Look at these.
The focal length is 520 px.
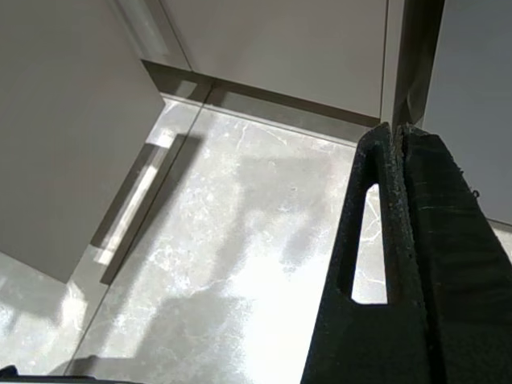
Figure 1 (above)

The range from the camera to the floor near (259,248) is 32.3 inches.
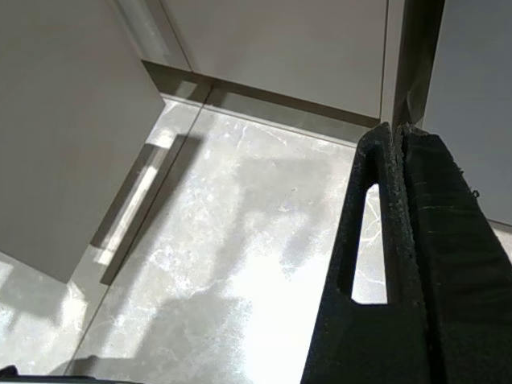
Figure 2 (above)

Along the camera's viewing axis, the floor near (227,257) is 32.5 inches out.
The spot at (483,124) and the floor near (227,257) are 17.5 inches apart.
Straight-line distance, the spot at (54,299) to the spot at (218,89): 16.5 inches.
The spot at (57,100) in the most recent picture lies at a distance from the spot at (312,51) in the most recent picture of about 12.0 inches.
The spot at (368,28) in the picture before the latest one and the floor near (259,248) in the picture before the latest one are 15.1 inches apart.
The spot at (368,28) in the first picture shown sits 23.3 inches from the camera.
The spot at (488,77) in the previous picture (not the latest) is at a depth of 18.4 inches.
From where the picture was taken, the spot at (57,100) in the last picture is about 24.7 inches away.
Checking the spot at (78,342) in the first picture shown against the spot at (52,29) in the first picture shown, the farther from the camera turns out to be the spot at (78,342) in the first picture shown.
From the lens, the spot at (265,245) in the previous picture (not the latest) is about 32.3 inches away.
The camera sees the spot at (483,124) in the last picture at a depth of 21.0 inches.
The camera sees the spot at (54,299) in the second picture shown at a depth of 33.6 inches.
